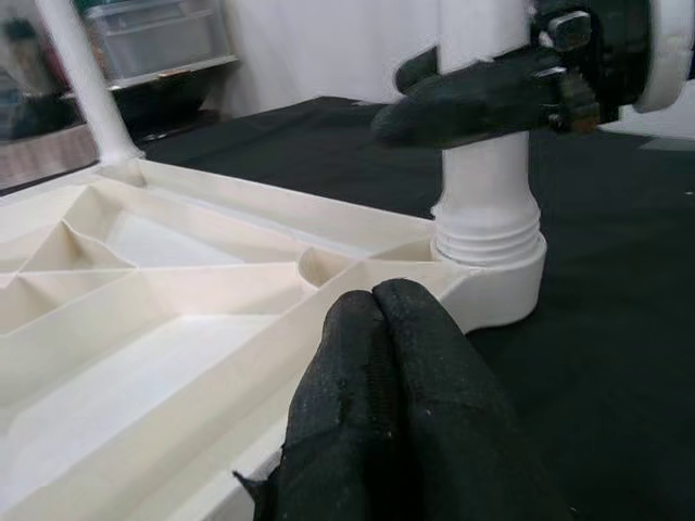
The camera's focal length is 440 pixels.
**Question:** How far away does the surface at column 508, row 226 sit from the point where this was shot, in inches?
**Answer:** I'd estimate 8 in.

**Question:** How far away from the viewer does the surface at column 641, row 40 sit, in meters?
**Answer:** Around 0.17 m.

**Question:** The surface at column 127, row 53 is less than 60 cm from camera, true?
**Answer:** no

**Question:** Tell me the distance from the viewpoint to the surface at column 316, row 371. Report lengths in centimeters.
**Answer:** 7 cm, roughly.

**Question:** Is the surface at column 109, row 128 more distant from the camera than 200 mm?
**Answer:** yes

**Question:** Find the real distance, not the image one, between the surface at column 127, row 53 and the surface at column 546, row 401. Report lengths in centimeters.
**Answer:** Best guess: 115 cm.

